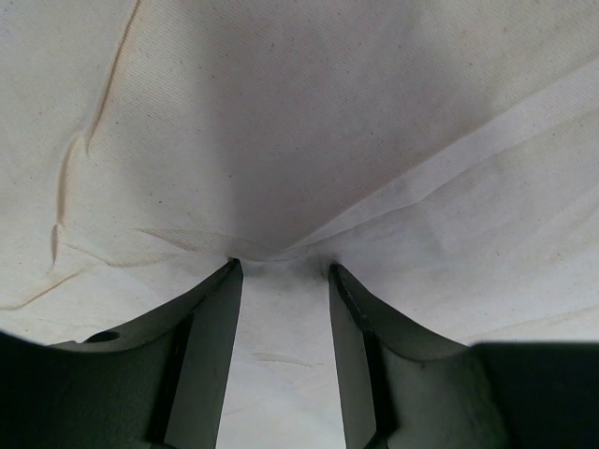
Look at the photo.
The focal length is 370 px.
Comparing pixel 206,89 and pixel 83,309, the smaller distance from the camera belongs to pixel 206,89.
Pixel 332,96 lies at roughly 10.9 centimeters from the camera.
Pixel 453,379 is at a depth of 3.9 centimeters.
